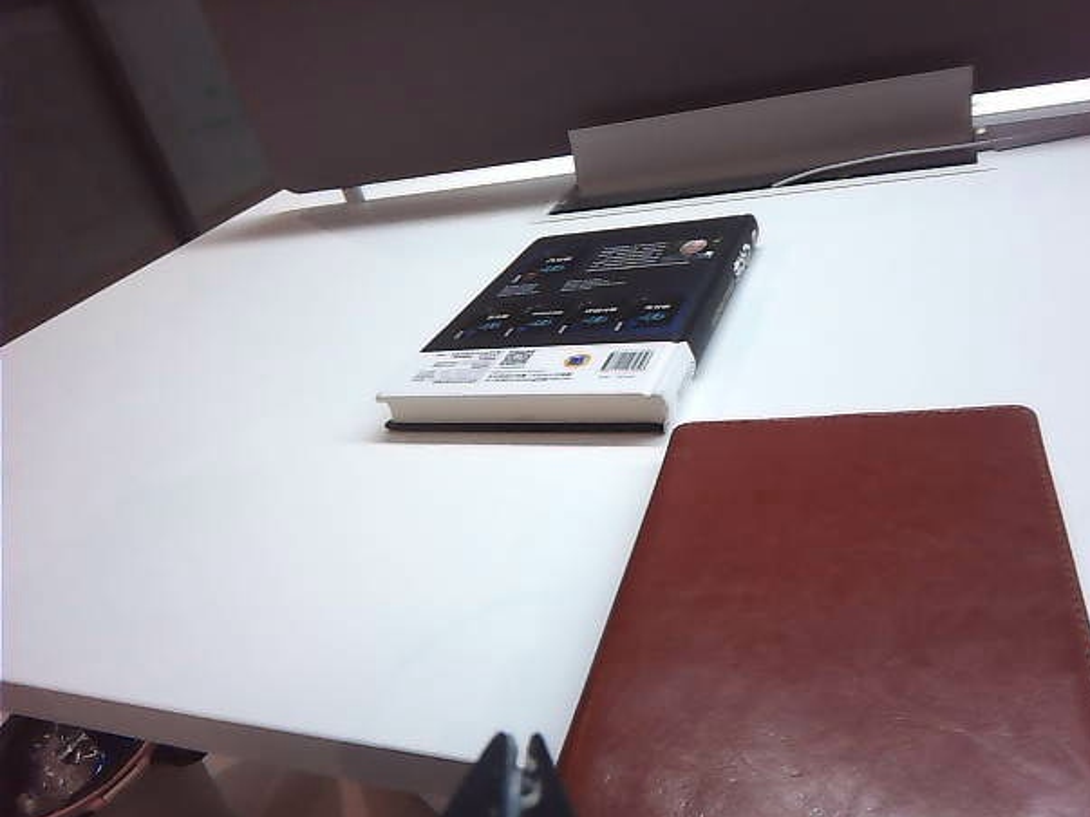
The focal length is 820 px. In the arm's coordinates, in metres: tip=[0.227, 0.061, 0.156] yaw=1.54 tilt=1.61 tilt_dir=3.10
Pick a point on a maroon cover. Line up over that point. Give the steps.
Maroon cover: at (845, 660)
Spot straight below the gripper: below the image
Gap right in the image ~ 0.051 m
Gap up in the image ~ 0.115 m
Image right, in the arm's axes = (cos(yaw), sin(yaw)) = (cos(1.54), sin(1.54)) = (0.031, 1.000)
Image up, in the arm's axes = (-sin(yaw), cos(yaw)) = (-1.000, 0.031)
Move = gap right * image right + gap up * image up = 0.051 * (0.031, 1.000) + 0.115 * (-1.000, 0.031) = (-0.113, 0.055) m
Target = tip + move = (0.227, 0.061) + (-0.113, 0.055) = (0.114, 0.116) m
Distance to move = sqrt((-0.113)**2 + 0.055**2) = 0.126 m
Lined up already (within 0.02 m)? 0.126 >= 0.02, so no
